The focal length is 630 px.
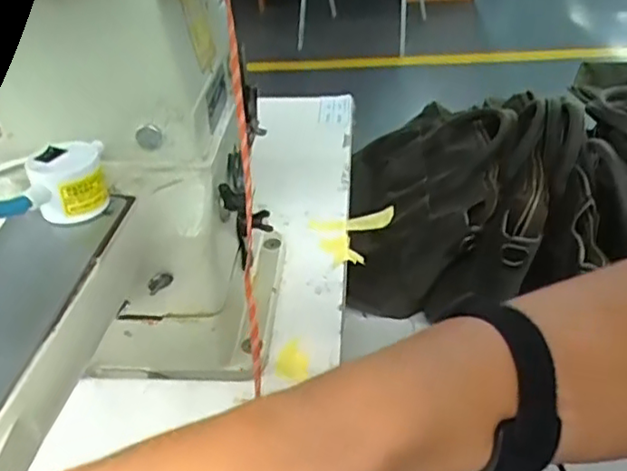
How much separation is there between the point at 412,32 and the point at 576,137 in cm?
211.6

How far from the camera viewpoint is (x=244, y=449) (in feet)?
0.62

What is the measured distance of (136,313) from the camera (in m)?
0.41

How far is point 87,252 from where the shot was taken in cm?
31.6

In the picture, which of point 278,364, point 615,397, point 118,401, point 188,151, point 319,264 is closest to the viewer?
point 615,397

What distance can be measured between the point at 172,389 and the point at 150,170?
14.2 cm

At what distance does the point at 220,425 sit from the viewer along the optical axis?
0.20 meters

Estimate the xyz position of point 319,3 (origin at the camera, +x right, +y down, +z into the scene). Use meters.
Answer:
(0.025, -0.988, 2.696)

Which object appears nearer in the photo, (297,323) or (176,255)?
(176,255)

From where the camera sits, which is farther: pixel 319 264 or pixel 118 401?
pixel 319 264

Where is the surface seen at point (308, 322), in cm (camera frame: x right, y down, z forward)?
(-0.4, 6.7, 48.9)

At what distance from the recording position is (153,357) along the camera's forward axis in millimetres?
436

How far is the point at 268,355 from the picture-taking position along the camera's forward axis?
1.521ft

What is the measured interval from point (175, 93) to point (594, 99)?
555 mm

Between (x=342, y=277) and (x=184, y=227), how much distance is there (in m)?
0.19

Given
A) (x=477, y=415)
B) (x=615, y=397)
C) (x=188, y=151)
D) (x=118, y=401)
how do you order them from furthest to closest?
(x=118, y=401)
(x=188, y=151)
(x=615, y=397)
(x=477, y=415)

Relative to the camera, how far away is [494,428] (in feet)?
0.78

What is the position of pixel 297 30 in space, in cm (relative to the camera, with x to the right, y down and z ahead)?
(-7.1, -92.2, 284.8)

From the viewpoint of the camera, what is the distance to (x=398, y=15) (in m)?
2.41

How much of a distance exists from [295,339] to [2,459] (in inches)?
10.08

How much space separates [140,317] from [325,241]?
204mm

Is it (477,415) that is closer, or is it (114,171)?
(477,415)

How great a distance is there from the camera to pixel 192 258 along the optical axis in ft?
1.26
